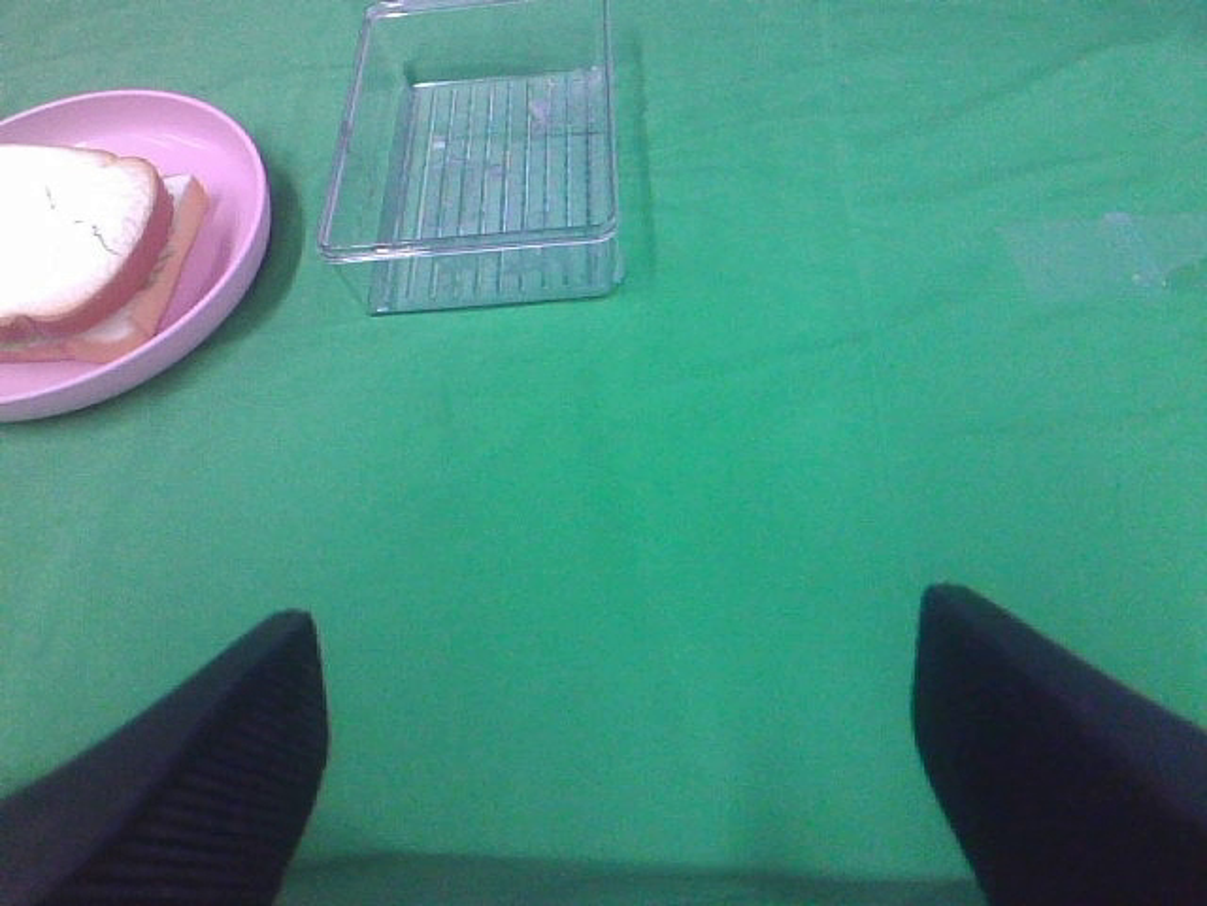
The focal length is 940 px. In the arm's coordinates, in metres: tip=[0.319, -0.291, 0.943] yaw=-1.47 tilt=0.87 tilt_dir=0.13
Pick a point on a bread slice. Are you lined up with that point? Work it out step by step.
Bread slice: at (85, 216)
Spot straight below the gripper: (609, 834)
Offset right in the image ≈ -0.241 m
Offset up in the image ≈ 0.269 m
Image right, in the arm's axes = (cos(yaw), sin(yaw)) = (cos(-1.47), sin(-1.47)) = (0.101, -0.995)
Image up, in the arm's axes = (-sin(yaw), cos(yaw)) = (0.995, 0.101)
Move = offset right · image right + offset up · image up = -0.241 · (0.101, -0.995) + 0.269 · (0.995, 0.101) = (0.243, 0.267) m
New position = tip + move = (0.319, -0.291) + (0.243, 0.267) = (0.562, -0.024) m
Distance to move = √(0.243² + 0.267²) = 0.361 m
Lined up (within 0.02 m)? 0.361 ≥ 0.02, so no
